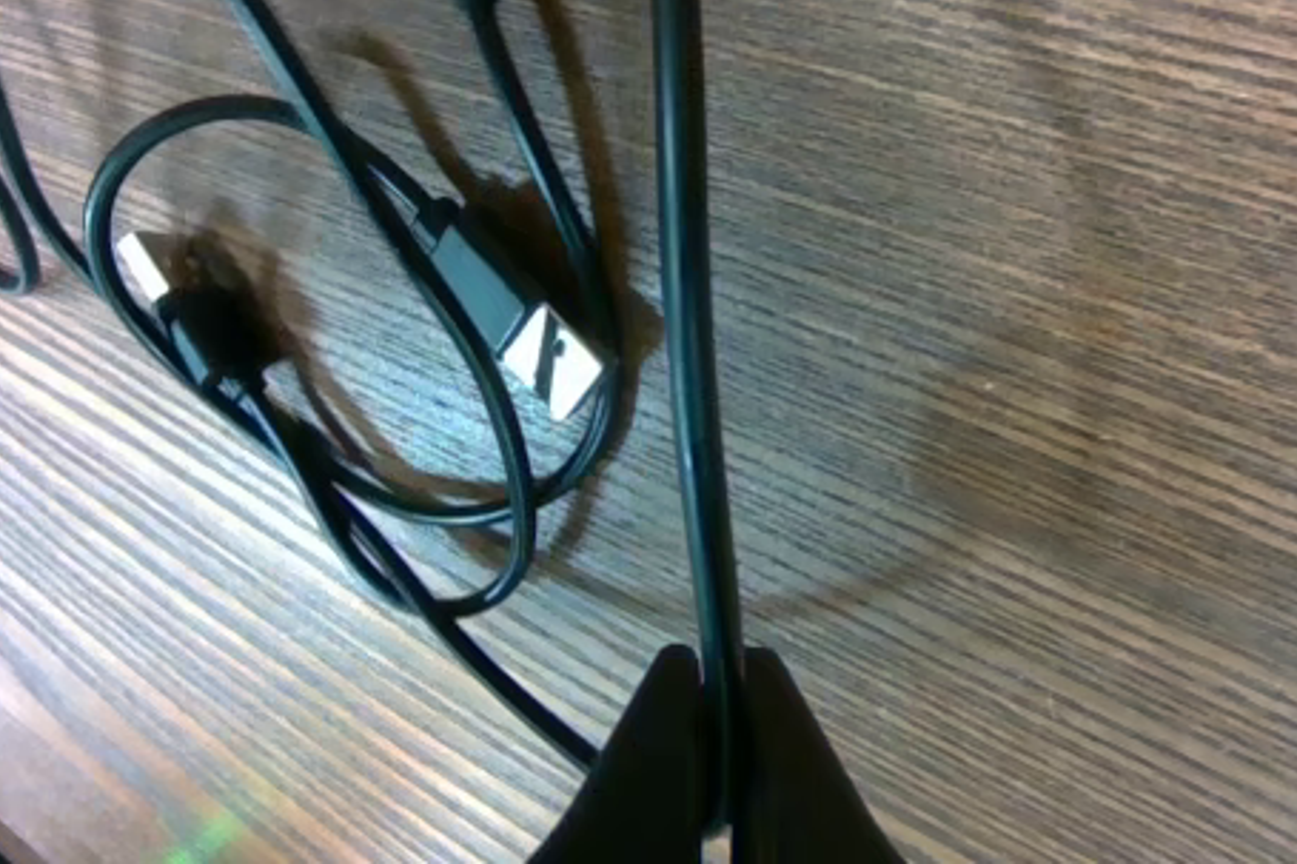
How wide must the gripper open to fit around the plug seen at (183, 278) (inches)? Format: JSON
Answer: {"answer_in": 0.6}
